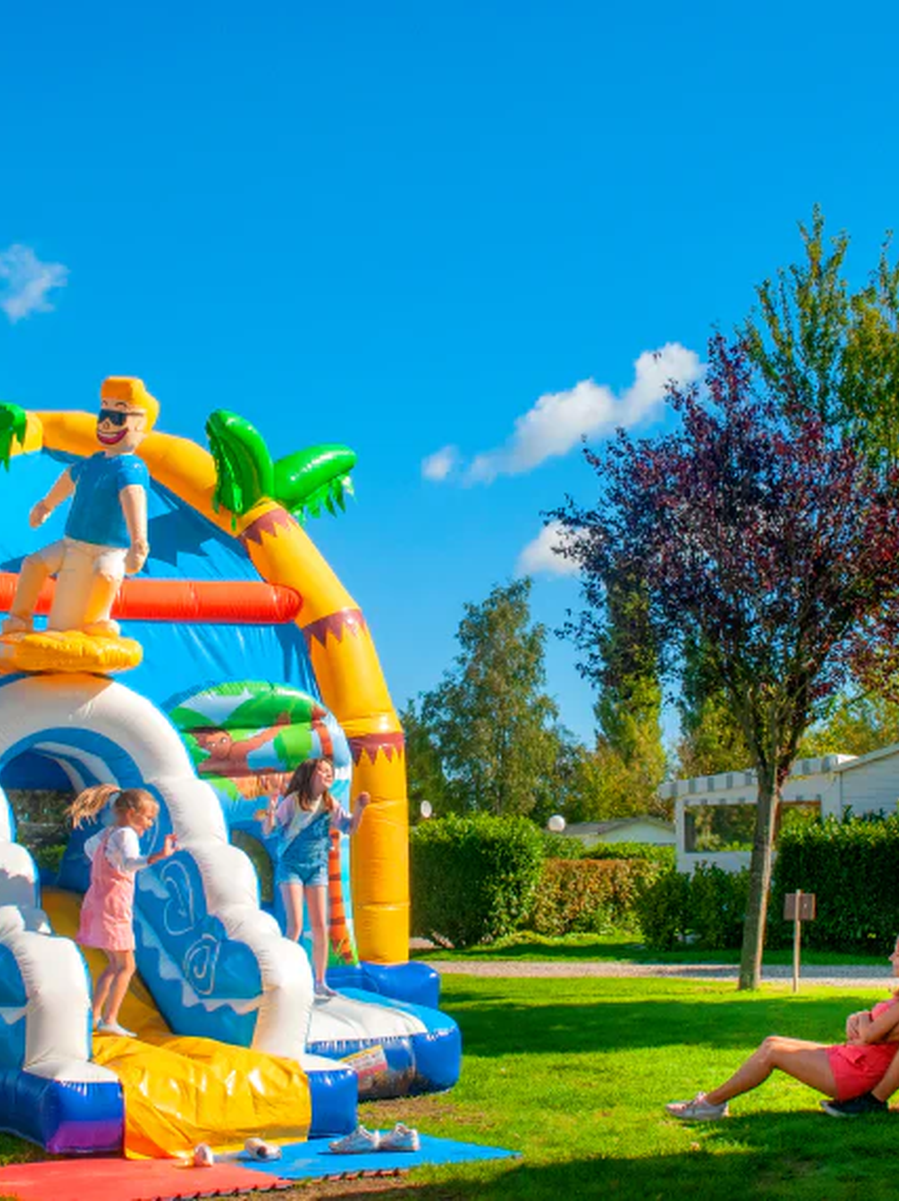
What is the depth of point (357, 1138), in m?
7.215
